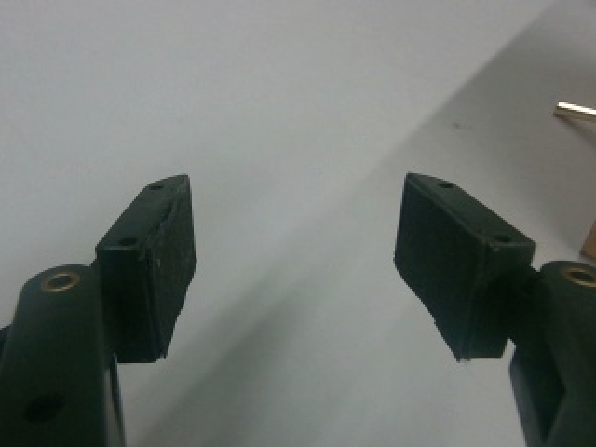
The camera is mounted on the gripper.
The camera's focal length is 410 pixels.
point (580, 382) vs point (2, 99), which is further away
Answer in a sentence.
Comparing point (580, 382) with point (2, 99), the object at greater depth is point (2, 99).
Which one is farther, camera-wise: point (256, 358) or point (256, 228)? Answer in a sentence.
Seen from the camera, of point (256, 358) and point (256, 228) the further one is point (256, 228).
Is point (67, 189) or point (414, 127) the nearer one? Answer in a sentence.
Of point (67, 189) and point (414, 127), nearest the camera position is point (67, 189).
Work out how far point (166, 157) is from the camera's viewpoint. A rough figure will do. Answer in a sentence.
The z-distance from the camera to point (166, 157) is 6 inches.
